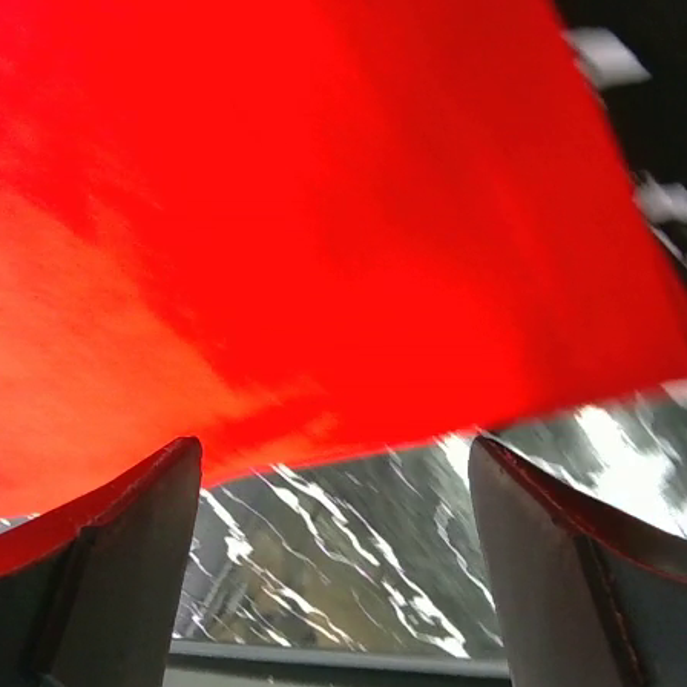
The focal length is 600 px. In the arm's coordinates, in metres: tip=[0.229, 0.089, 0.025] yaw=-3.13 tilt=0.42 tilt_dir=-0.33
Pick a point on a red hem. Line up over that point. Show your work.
Red hem: at (304, 276)
Where the gripper would land: (358, 407)
Error right in the image ~ -0.014 m
Error up in the image ~ 0.038 m
Image right, in the arm's axes = (cos(yaw), sin(yaw)) = (cos(-3.13), sin(-3.13)) = (-1.000, -0.012)
Image up, in the arm's axes = (-sin(yaw), cos(yaw)) = (0.012, -1.000)
Move = error right * image right + error up * image up = -0.014 * (-1.000, -0.012) + 0.038 * (0.012, -1.000) = (0.014, -0.038) m
New position = tip + move = (0.229, 0.089) + (0.014, -0.038) = (0.243, 0.051) m
Length of the move = sqrt(0.014**2 + (-0.038)**2) = 0.040 m
Lined up before the move (within 0.02 m)? 0.040 >= 0.02, so no
